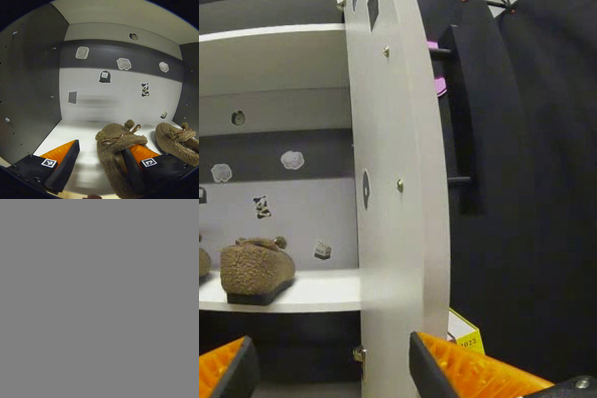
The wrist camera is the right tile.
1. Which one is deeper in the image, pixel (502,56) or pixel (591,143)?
pixel (502,56)
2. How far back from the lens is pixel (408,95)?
approx. 16.3 centimetres
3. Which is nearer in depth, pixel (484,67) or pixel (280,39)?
pixel (280,39)
